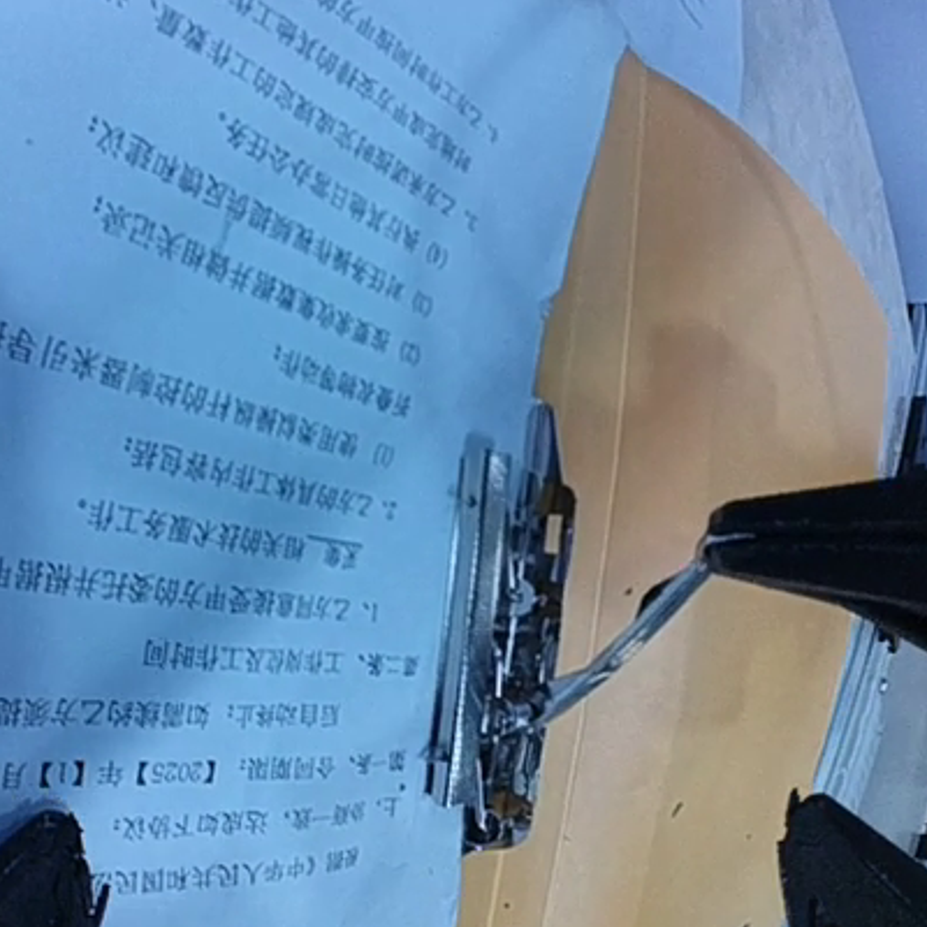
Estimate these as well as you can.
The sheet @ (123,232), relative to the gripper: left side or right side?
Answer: Left.
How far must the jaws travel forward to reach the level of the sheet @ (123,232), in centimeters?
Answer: 3.8 centimeters.
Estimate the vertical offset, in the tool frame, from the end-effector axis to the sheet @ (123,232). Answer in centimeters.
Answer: 6.9 centimeters up.
